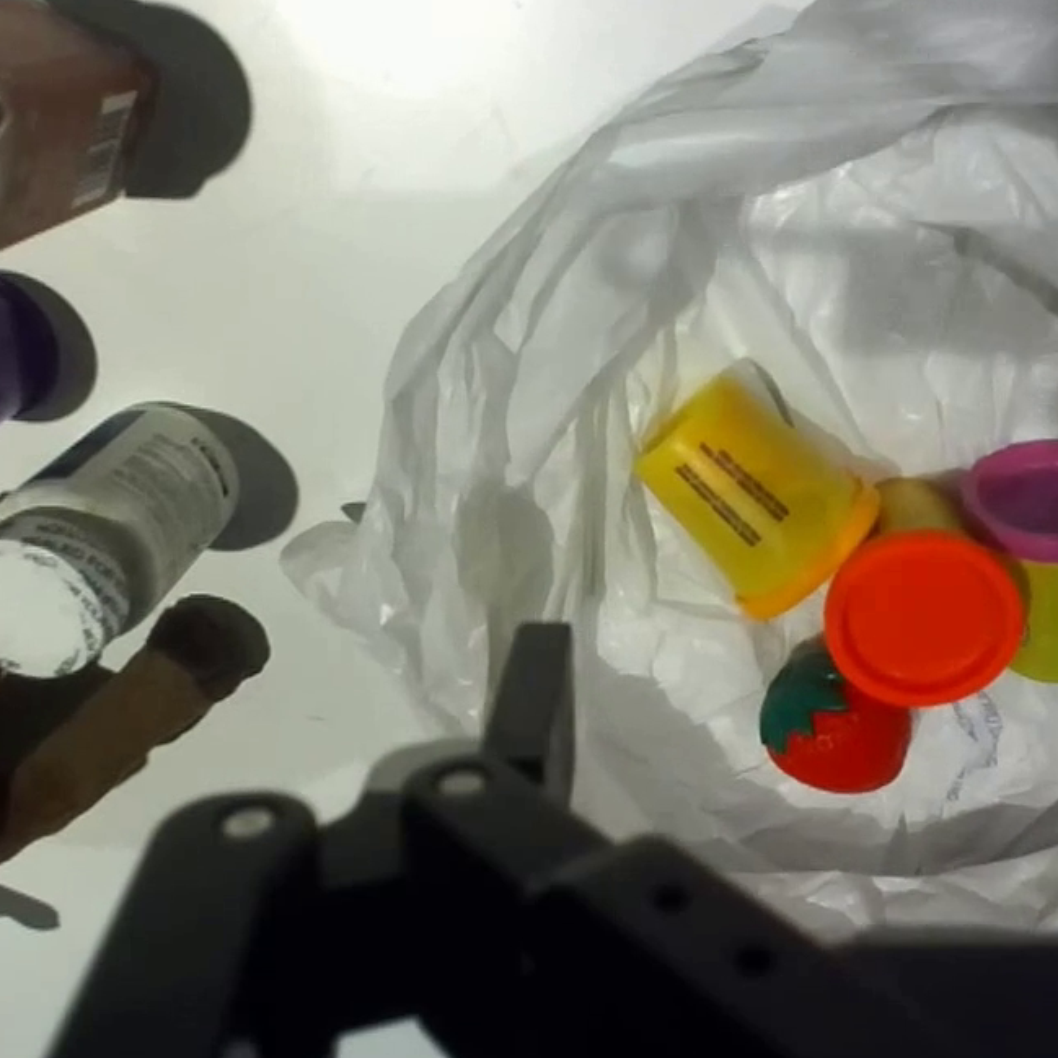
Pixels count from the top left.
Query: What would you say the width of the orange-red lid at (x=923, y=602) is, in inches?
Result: 2.0 in
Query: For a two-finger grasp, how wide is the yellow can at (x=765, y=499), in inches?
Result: 1.6 in
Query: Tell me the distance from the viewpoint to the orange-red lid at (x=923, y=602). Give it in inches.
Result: 12.3 in
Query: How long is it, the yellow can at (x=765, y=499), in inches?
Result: 2.3 in
